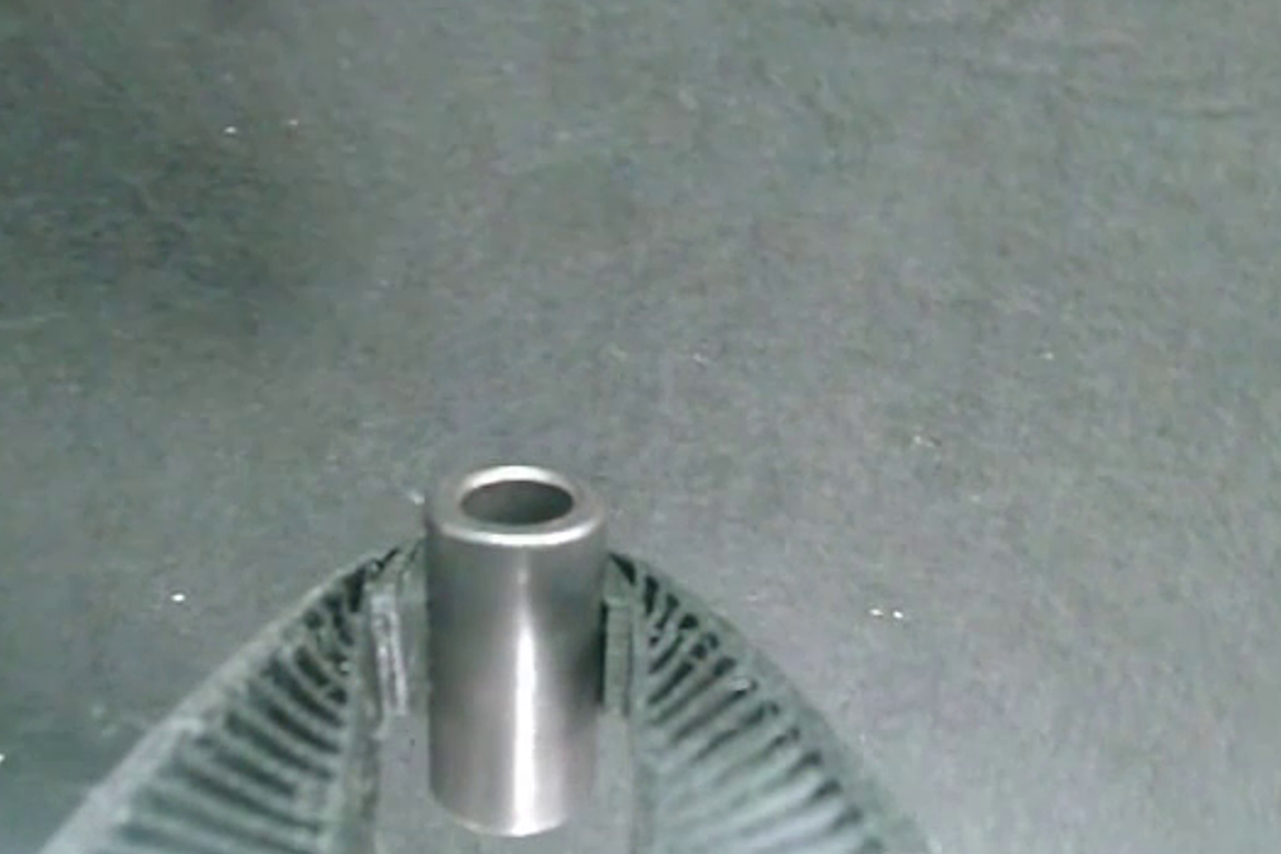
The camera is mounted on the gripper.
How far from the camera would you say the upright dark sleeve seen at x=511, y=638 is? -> 11.9 centimeters
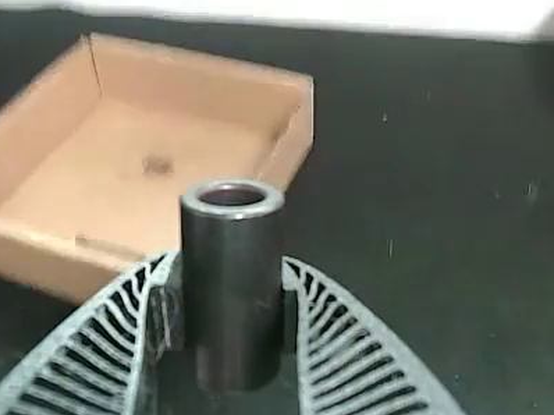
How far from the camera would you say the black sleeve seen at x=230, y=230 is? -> 11.2 centimeters
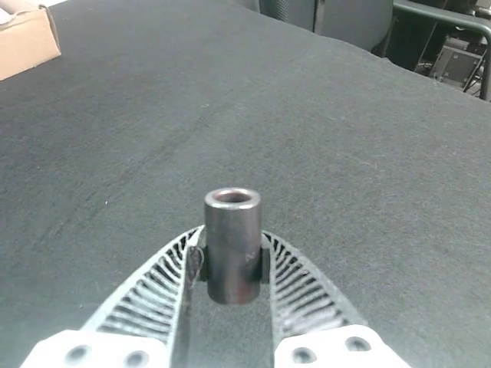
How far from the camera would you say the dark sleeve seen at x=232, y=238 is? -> 11.5 centimeters
